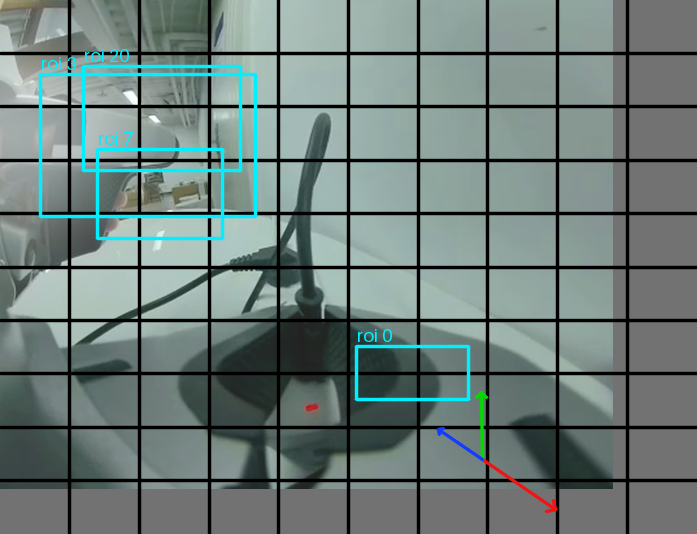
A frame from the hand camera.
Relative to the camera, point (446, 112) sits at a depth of 0.126m.
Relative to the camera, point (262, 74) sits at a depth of 0.392m.
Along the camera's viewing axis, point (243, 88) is 0.530m out.
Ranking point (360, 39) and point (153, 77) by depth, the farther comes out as point (153, 77).
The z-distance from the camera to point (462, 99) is 0.109m.
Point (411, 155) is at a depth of 0.173m.
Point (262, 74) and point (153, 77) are 3.082m apart.
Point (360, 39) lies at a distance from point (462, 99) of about 0.155m.
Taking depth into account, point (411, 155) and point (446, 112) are 0.055m apart.
